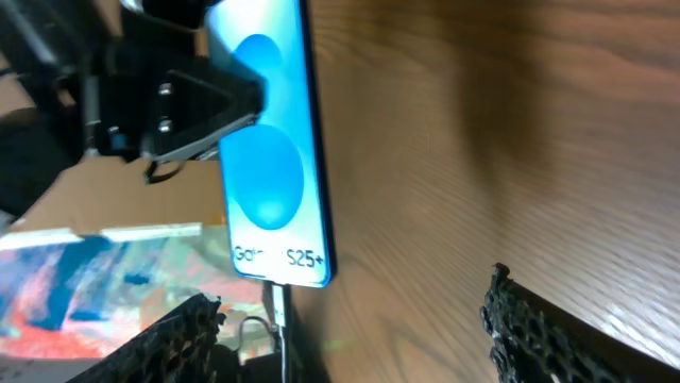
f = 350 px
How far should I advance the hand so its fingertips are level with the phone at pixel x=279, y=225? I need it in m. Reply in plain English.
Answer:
Along the gripper's pointing direction, the phone at pixel x=279, y=225 lies ahead of the fingertips by 0.08 meters.
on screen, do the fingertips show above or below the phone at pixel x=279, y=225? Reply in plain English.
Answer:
The fingertips appear below the phone at pixel x=279, y=225 in the image.
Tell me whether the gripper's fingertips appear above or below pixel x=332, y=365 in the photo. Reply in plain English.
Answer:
The gripper's fingertips appear above pixel x=332, y=365 in the photo.
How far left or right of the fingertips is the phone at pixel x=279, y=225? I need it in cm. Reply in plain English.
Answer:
The lateral offset of the phone at pixel x=279, y=225 from the gripper fingertips is 3 centimeters left.
